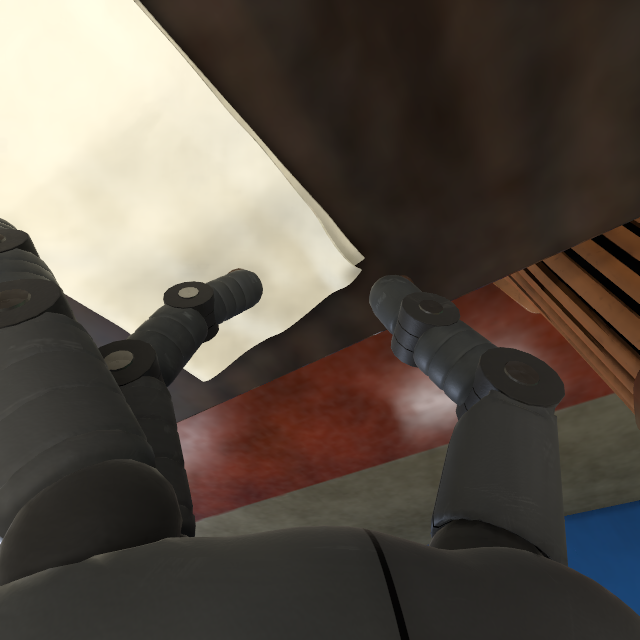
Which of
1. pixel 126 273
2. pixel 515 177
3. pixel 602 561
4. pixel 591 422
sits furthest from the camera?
pixel 602 561

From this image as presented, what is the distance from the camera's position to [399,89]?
0.12 metres

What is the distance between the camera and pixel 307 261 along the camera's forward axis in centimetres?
16.0

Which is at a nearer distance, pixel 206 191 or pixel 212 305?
pixel 212 305

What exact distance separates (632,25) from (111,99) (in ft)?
0.59

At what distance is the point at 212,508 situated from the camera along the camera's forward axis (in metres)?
2.19

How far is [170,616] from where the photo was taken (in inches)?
1.10

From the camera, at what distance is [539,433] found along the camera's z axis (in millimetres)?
74

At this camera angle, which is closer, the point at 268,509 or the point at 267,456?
the point at 267,456

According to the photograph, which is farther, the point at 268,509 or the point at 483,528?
the point at 268,509

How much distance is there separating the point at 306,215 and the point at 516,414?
107 millimetres

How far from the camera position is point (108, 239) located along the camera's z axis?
15.3cm

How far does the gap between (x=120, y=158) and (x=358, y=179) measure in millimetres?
96

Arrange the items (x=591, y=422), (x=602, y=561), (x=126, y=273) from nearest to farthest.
(x=126, y=273) < (x=591, y=422) < (x=602, y=561)

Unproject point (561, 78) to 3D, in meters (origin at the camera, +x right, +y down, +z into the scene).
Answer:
(0.086, -0.086, 0.120)

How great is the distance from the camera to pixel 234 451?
1.77 metres

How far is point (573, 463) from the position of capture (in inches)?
72.61

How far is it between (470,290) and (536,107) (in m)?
0.08

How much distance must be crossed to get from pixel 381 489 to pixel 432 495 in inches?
13.08

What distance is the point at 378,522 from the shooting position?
91.16 inches

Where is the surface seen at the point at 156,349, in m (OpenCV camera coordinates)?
(-0.045, 0.008, 0.092)

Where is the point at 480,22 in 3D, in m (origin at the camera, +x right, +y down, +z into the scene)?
(0.053, -0.098, 0.110)
